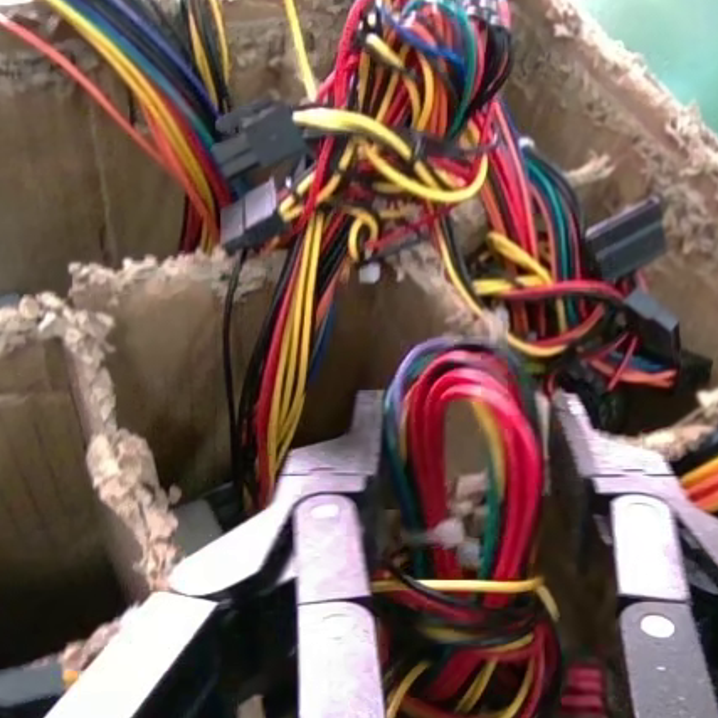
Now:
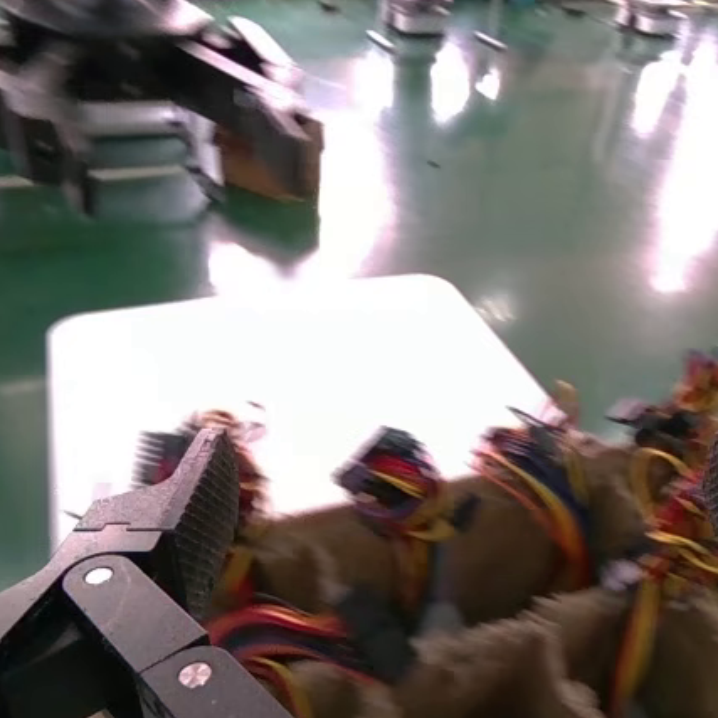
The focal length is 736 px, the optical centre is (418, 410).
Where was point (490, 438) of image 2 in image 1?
out of view
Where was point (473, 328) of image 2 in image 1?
out of view
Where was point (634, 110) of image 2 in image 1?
out of view
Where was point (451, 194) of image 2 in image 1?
out of view
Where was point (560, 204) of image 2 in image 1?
out of view
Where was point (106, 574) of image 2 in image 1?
on the gripper
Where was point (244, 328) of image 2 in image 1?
out of view
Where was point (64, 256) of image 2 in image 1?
out of view
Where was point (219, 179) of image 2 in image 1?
out of view
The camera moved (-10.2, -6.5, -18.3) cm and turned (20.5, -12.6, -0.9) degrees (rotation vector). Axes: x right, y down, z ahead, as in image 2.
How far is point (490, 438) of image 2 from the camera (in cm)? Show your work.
Same point in image 1: out of view, so can't triangulate
Depth: about 45.2 cm
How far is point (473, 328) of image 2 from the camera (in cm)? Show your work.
Same point in image 1: out of view, so can't triangulate
Depth: about 102.2 cm
